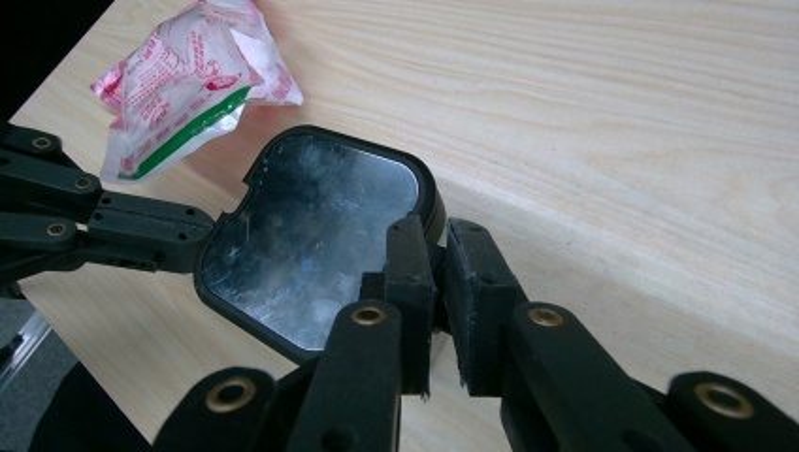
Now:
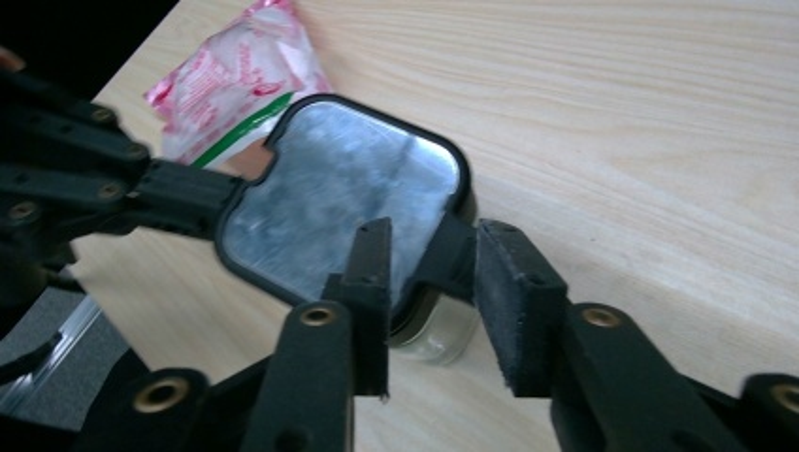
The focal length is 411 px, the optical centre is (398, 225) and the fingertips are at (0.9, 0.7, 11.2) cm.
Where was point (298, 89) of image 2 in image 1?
[256, 83]
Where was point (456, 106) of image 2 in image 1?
[427, 100]
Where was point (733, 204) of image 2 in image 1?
[710, 205]
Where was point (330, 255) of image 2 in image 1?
[292, 282]
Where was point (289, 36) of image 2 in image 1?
[247, 24]
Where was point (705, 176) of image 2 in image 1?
[682, 175]
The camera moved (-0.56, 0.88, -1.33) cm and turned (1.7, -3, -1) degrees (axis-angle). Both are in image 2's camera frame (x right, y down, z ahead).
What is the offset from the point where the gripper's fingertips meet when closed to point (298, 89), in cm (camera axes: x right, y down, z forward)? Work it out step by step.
Same point in image 1: (256, 83)
Lens distortion: small
Corrected for the turn = (256, 83) rotated by (-1.7, 3, 1) degrees = (283, 96)
Parallax in x = 283 - 298 = -15 px
Pixels from centre = 283 - 398 = -115 px
Depth = (focal length · move right - pixels from centre · move ahead) / parallax = (411 · (-0.56) - (-115) · (-1.33)) / (-15) = (-230.16 - 152.95) / (-15) = -383.11 / (-15) = 25.5 cm
Right of the camera = (x - centre x) · depth / focal length = (298 - 398) · 25.5 / 411 = -6.2 cm
Down from the camera = (y - centre y) · depth / focal length = (89 - 225) · 25.5 / 411 = -8.4 cm
Offset = (right, down, depth) - fingertips = (-6.2, -8.4, 25.5) - (0.9, 0.7, 11.2) = (-7.1, -9.1, 14.3) cm
Would closing now pinch that exact spot? no
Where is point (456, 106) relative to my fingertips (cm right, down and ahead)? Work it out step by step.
Same point in image 1: (427, 100)
Lens distortion: small
Corrected for the turn = (427, 100) rotated by (-1.7, 3, 1) degrees = (450, 113)
Parallax in y = 113 - 106 = 7 px, too small to triangulate
Depth ≈ 26.5 cm
Right of the camera = (x - centre x) · depth / focal length = (456 - 398) · 26.5 / 411 = 3.7 cm
Down from the camera = (y - centre y) · depth / focal length = (106 - 225) · 26.5 / 411 = -7.7 cm
Offset = (right, down, depth) - fingertips = (3.7, -7.7, 26.5) - (0.9, 0.7, 11.2) = (2.8, -8.4, 15.3) cm
Would closing now pinch that exact spot? no
